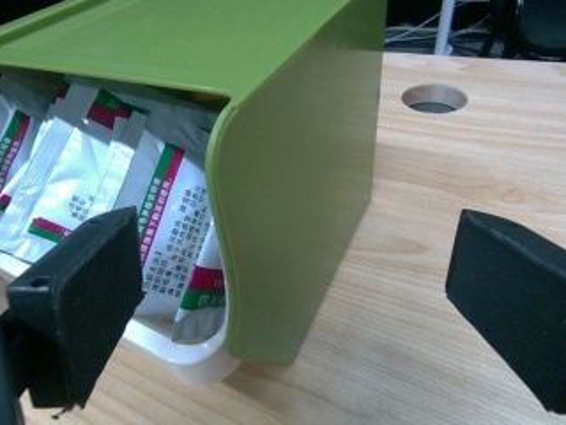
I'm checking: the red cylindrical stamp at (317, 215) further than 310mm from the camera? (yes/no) I can't spot any red cylindrical stamp.
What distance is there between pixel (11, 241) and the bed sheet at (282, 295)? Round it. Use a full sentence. I'd need a view that shows the bed sheet, and this one doesn't.
Would you say pixel (517, 101) or the sachets at (84, 169) is farther from the camera? Use a full sentence. Of pixel (517, 101) and the sachets at (84, 169), the one with the larger depth is pixel (517, 101).
